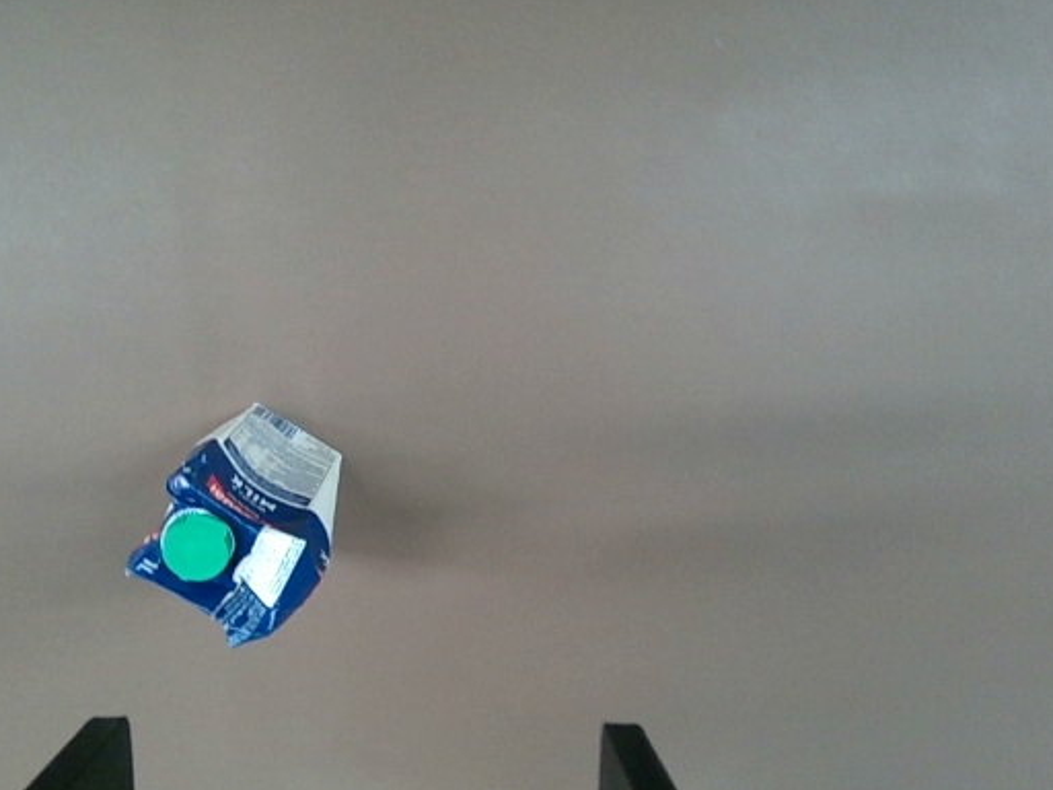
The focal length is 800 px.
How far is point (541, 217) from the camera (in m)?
0.53
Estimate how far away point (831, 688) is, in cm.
60.3
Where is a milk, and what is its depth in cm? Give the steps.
Position in the image: (247, 544)
Edge pixels: (175, 472), (322, 574)
Apparent size = √((322 - 175)² + (574 - 472)²) = 179 px
Physical size ≈ 8.2 cm
Distance from the camera = focal length · physical size / apparent size = 800 · 8.2 / 179 = 36.6 cm
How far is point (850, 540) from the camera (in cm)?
57.8
